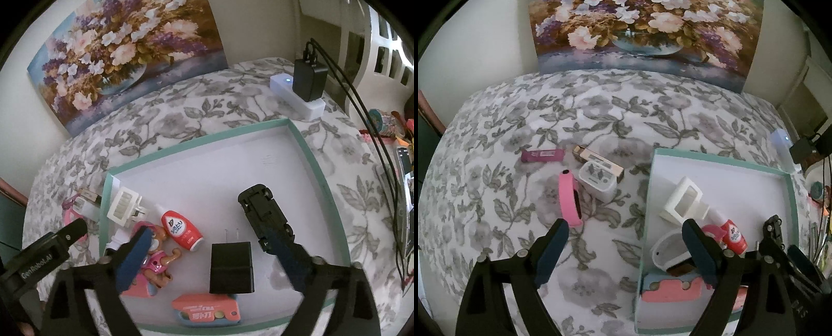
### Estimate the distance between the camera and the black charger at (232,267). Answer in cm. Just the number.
13.0

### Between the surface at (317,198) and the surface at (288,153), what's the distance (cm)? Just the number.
7.4

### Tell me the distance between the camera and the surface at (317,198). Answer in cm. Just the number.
16.2

